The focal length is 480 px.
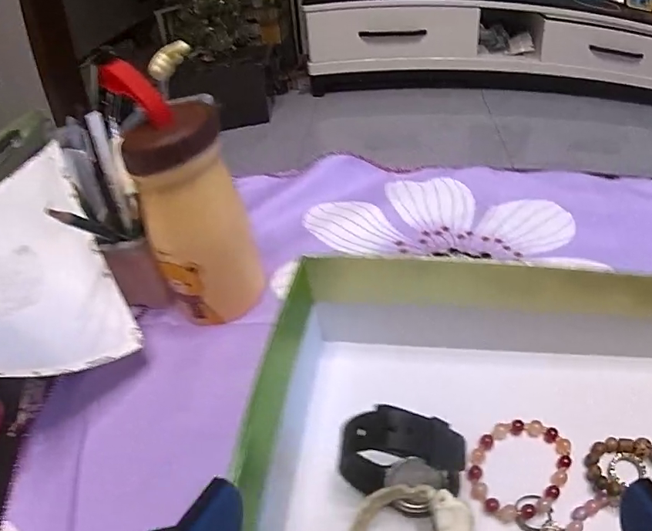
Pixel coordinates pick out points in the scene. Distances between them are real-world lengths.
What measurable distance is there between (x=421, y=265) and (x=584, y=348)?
0.388 ft

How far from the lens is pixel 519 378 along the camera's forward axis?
25.6 centimetres

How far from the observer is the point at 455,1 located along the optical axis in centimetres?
143.2

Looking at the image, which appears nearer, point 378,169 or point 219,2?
point 378,169

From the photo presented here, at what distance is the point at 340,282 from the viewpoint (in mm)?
260

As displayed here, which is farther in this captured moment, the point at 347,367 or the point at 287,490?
the point at 347,367

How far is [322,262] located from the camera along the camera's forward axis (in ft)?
0.83

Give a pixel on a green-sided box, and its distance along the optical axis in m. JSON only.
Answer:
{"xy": [268, 398], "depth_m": 0.205}

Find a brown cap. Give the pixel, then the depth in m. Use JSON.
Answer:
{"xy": [171, 140], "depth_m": 0.247}

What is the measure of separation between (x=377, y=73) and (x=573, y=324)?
5.396 feet

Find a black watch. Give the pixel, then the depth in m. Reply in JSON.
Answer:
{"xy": [399, 448], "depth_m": 0.172}

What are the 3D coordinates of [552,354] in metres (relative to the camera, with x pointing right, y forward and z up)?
(0.139, 0.263, -0.053)

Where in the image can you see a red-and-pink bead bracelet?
[519,471]

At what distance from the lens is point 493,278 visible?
23.5cm

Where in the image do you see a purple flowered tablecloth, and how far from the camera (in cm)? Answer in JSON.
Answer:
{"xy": [137, 444], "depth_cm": 26.4}

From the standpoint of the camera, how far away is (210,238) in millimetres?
291

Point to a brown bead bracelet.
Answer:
(638, 456)

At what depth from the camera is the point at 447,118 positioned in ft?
5.01

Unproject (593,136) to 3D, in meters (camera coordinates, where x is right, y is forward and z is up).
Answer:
(0.877, 1.391, 0.476)

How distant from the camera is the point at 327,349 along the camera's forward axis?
0.962ft

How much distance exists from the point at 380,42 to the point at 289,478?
5.398 feet

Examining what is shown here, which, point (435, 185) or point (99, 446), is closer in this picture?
point (99, 446)

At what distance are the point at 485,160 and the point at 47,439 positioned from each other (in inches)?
50.80
